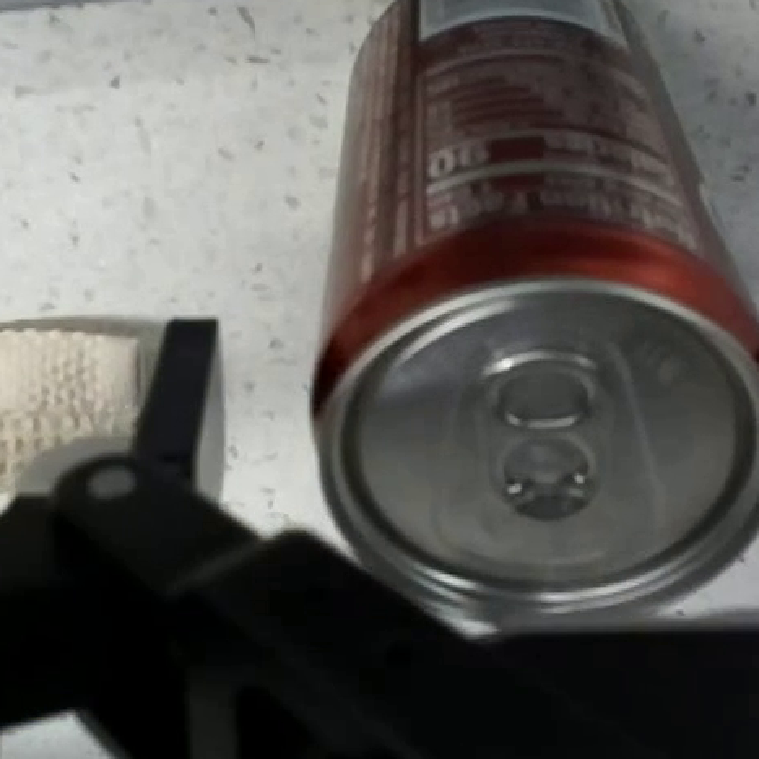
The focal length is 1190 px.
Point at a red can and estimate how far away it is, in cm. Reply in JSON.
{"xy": [548, 431], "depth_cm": 13.9}
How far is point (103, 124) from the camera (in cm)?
23.8
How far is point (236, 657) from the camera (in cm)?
8.8
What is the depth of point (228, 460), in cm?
28.3
